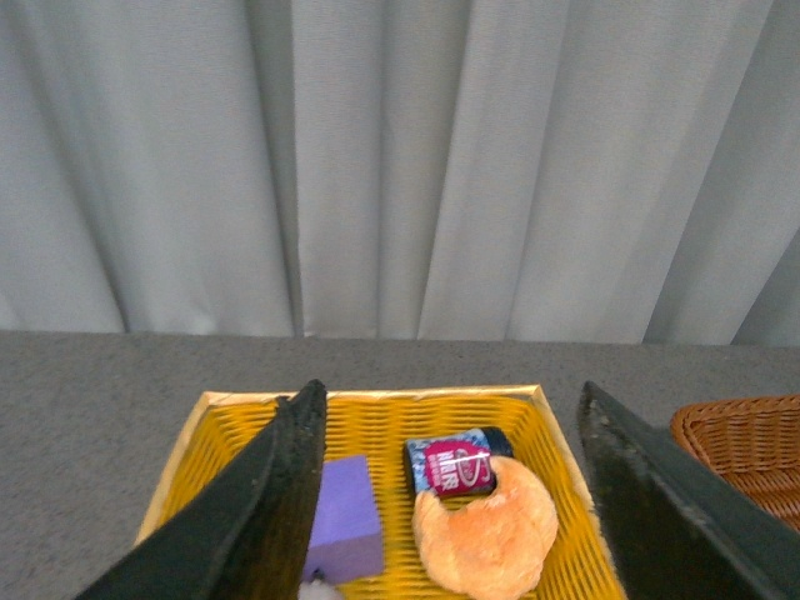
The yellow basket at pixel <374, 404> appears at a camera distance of sixteen inches.
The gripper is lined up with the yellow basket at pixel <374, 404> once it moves one inch to the left and eight inches down.
